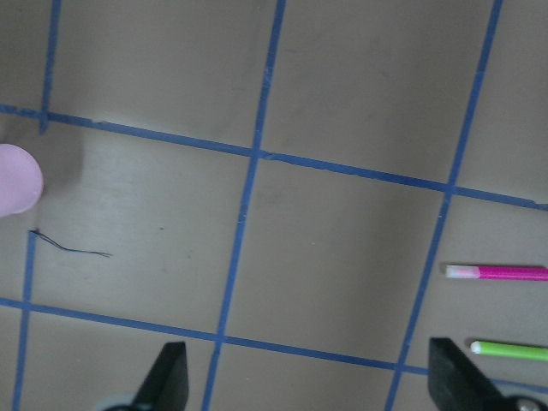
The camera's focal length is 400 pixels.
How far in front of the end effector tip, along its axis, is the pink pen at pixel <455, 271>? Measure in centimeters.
approximately 33 cm
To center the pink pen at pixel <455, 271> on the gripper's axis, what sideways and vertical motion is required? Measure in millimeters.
right 209 mm, then down 60 mm
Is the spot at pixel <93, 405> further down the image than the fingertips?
yes
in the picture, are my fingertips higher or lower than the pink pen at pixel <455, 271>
lower
